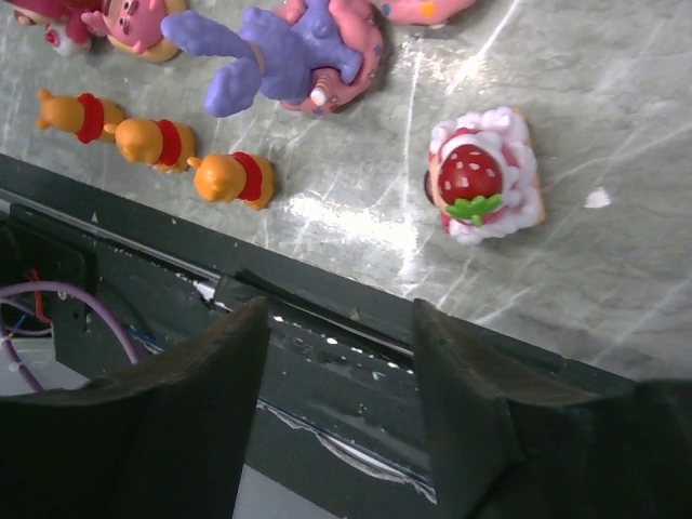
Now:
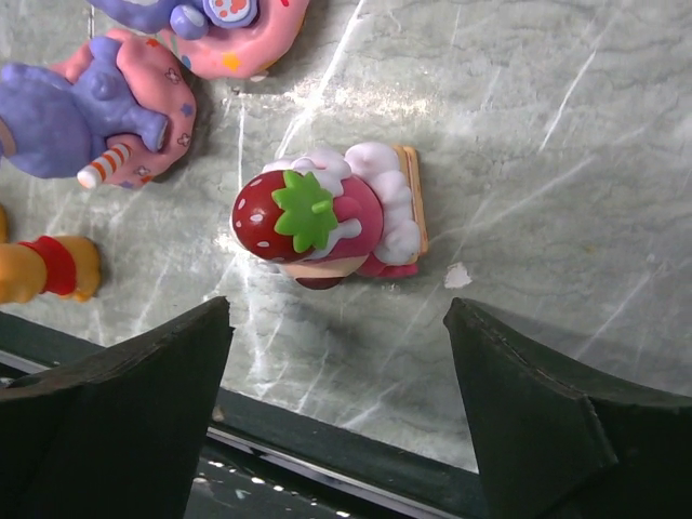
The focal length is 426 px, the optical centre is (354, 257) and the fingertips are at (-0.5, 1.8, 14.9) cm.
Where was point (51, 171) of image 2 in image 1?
[280, 92]
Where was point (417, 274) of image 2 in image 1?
[561, 195]
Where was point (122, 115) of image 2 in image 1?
[331, 51]
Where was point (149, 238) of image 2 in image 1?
[321, 159]
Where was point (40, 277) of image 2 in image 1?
[242, 182]
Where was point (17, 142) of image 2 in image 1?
[266, 67]
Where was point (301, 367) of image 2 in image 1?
[445, 271]
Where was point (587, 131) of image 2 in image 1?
out of view
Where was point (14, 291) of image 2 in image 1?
[228, 190]
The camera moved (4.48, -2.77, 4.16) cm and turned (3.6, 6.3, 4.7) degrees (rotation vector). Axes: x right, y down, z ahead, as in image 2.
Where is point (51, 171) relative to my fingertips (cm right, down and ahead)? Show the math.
Match in image 1: (280, 92)
Lens distortion: small
With the camera's turn undone = (280, 92) rotated by (-3.6, -6.3, -4.7) degrees = (220, 127)
Disparity in x = 220 − 51 = 169 px
Pixels from centre = 220 − 354 = -134 px
Depth = (focal length × move right − pixels from centre × move ahead) ÷ disparity = (426 × 4.48 − (-134) × 4.16) ÷ 169 = (1908.48 − (-557.44)) ÷ 169 = 2465.92 ÷ 169 = 14.6 cm
Right of the camera = (x − centre x) × depth ÷ focal length = (51 − 354) × 14.6 ÷ 426 = -10.4 cm
Down from the camera = (y − centre y) × depth ÷ focal length = (171 − 257) × 14.6 ÷ 426 = -2.9 cm
Offset = (right, down, depth) − fingertips = (-10.4, -2.9, 14.6) − (-0.5, 1.8, 14.9) = (-9.9, -4.7, -0.3) cm
Between the fingers? no
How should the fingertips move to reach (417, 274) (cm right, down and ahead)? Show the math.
Match in image 1: (561, 195)
Lens distortion: small
With the camera's turn undone = (561, 195) rotated by (-3.6, -6.3, -4.7) degrees = (500, 210)
Disparity in x = 500 − 417 = 83 px
Pixels from centre = 500 − 354 = 146 px
Depth = (focal length × move right − pixels from centre × move ahead) ÷ disparity = (426 × 4.48 − 146 × 4.16) ÷ 83 = (1908.48 − 607.36) ÷ 83 = 1301.12 ÷ 83 = 15.7 cm
Right of the camera = (x − centre x) × depth ÷ focal length = (417 − 354) × 15.7 ÷ 426 = 2.3 cm
Down from the camera = (y − centre y) × depth ÷ focal length = (274 − 257) × 15.7 ÷ 426 = 0.6 cm
Offset = (right, down, depth) − fingertips = (2.3, 0.6, 15.7) − (-0.5, 1.8, 14.9) = (2.8, -1.2, 0.8) cm
Between the fingers? maybe
